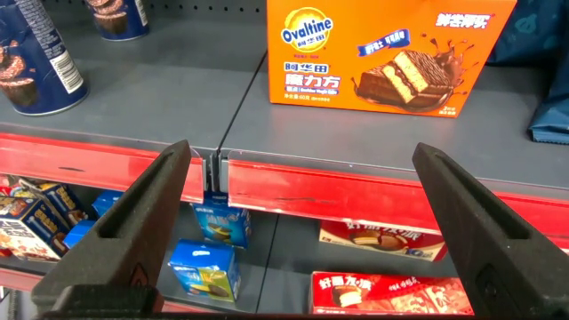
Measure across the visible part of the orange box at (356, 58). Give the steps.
True size ≈ 18.5 cm
Opposite edges: (268, 58), (485, 58)
Size in pixels = 485 - 268 = 217 px
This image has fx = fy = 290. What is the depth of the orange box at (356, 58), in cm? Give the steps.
Depth = focal length · true size / size in pixels = 290 · 18.5 / 217 = 24.7 cm
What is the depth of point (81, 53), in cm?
37.0
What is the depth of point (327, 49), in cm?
24.7
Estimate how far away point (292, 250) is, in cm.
64.3
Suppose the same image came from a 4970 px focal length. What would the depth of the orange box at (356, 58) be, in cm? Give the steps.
Depth = focal length · true size / size in pixels = 4970 · 18.5 / 217 = 423.7 cm
